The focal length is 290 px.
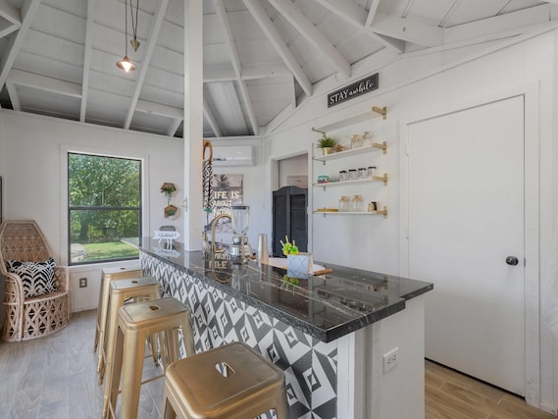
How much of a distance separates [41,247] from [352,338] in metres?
4.10

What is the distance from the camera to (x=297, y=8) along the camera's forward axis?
267cm

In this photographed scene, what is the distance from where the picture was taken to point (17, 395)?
2.09 m

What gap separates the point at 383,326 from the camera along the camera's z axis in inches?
45.1

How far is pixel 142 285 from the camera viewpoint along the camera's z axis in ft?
6.93

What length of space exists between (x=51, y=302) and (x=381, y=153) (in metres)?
3.87

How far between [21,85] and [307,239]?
378 cm

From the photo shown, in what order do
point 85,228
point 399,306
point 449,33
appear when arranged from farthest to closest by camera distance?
1. point 85,228
2. point 449,33
3. point 399,306

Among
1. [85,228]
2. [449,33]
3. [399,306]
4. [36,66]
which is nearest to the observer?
[399,306]

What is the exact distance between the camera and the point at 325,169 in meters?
3.52

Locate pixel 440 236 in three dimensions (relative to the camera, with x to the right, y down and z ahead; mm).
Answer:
(1376, 234, 2487)

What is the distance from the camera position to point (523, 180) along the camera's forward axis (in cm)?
204

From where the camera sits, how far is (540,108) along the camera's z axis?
197 centimetres

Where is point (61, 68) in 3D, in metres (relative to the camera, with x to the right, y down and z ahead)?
(-2.39, -1.55, 3.17)

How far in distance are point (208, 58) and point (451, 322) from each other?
3.65 meters

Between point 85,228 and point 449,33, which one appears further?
point 85,228

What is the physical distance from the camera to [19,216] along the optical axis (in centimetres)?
349

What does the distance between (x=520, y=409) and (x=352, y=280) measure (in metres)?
1.64

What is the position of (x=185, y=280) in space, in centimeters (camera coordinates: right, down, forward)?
(-70, 53, 219)

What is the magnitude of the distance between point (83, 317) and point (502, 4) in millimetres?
5174

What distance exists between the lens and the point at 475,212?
2.28 m

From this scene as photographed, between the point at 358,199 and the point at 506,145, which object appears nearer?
the point at 506,145

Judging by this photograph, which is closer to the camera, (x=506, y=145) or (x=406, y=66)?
(x=506, y=145)
